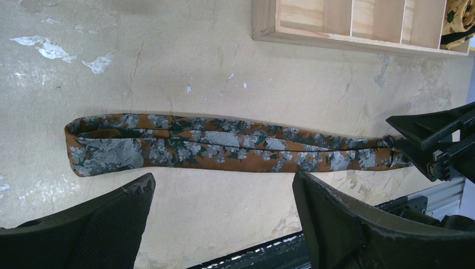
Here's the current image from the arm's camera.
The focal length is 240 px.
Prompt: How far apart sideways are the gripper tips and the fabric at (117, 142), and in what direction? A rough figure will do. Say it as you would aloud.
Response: left ten centimetres

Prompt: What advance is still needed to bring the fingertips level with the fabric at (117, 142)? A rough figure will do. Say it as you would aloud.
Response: six centimetres

